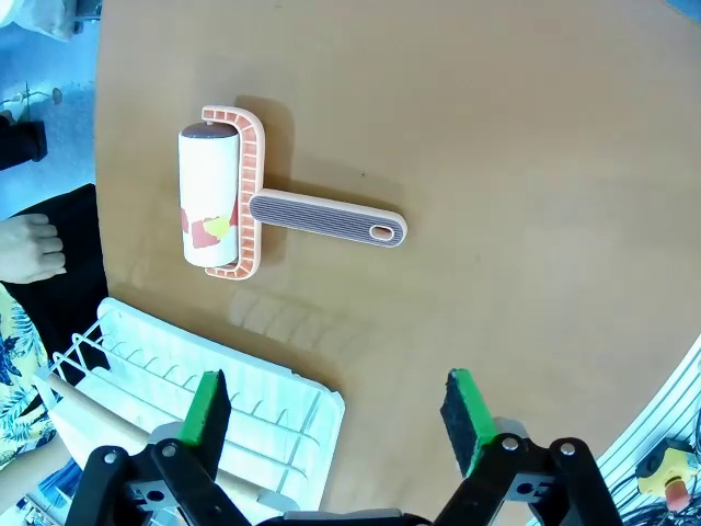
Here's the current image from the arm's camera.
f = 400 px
Operator: please estimate depth for the spot at [250, 401]
Options: 835 mm | 1796 mm | 388 mm | 181 mm
Robot: 388 mm
Operator: How far from the camera would you say the spot at [297, 362] is?
Options: 387 mm | 210 mm
Robot: 387 mm
Operator: What's the range from the camera to the spot at [429, 246]?
Options: 285 mm | 604 mm
Robot: 285 mm
